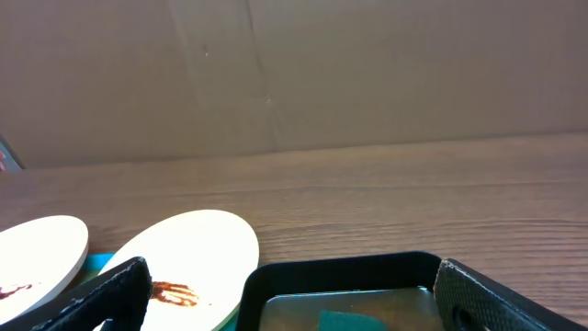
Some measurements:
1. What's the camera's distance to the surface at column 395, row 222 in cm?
38.9 centimetres
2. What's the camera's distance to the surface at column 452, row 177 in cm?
46.4 centimetres
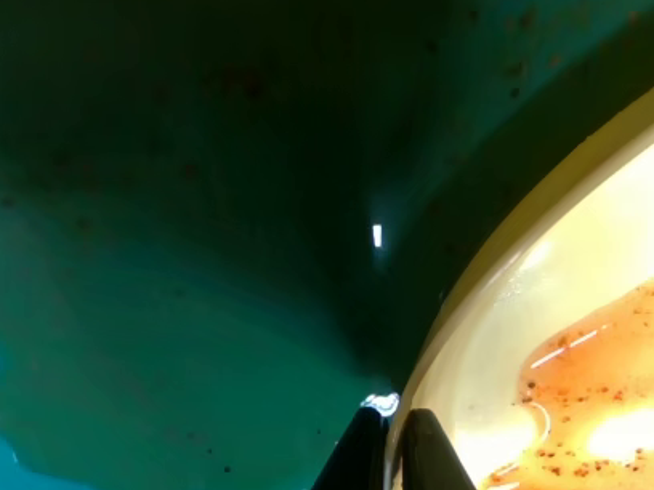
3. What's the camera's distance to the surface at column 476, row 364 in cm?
9.5 centimetres
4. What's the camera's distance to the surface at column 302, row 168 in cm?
7.7 centimetres
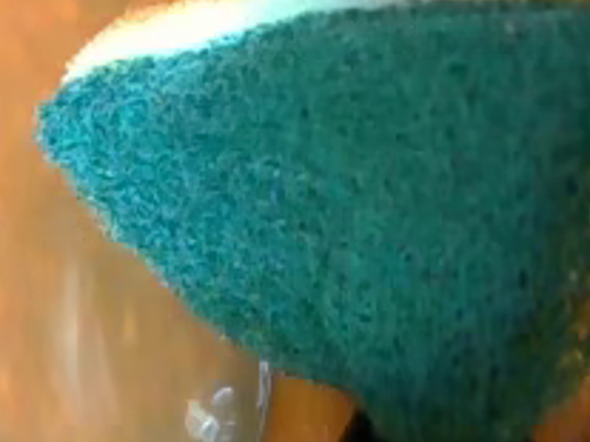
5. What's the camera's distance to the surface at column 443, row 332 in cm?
7.3 centimetres
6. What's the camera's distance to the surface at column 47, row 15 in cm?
10.0 centimetres
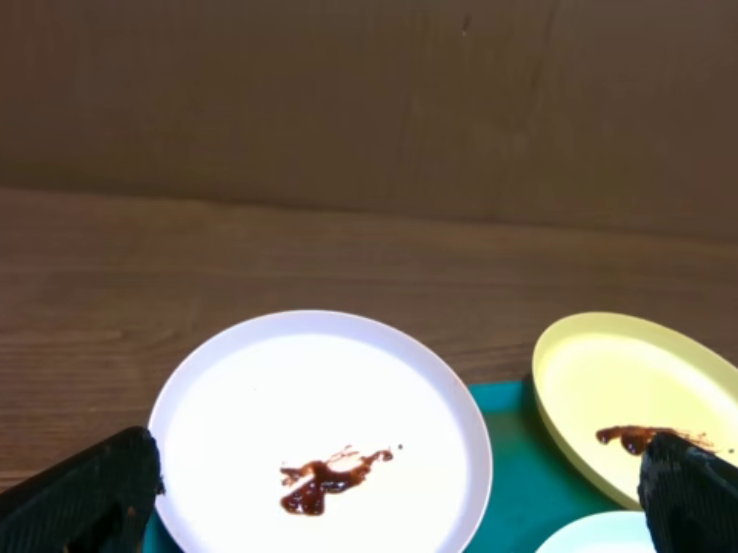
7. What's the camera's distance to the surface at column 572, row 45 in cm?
55.4 centimetres
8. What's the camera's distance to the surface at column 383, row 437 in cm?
29.6 centimetres
